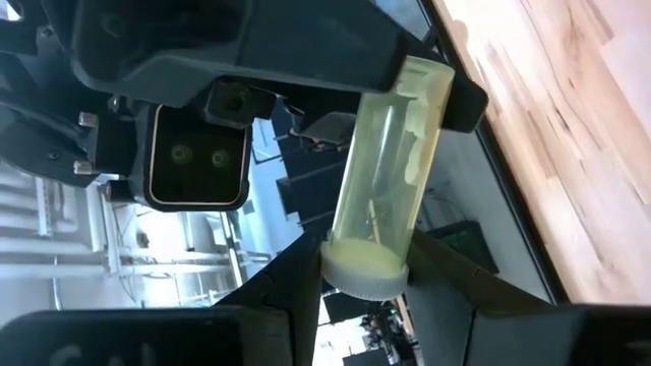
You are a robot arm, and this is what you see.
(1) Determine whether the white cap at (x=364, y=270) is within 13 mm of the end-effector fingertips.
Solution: no
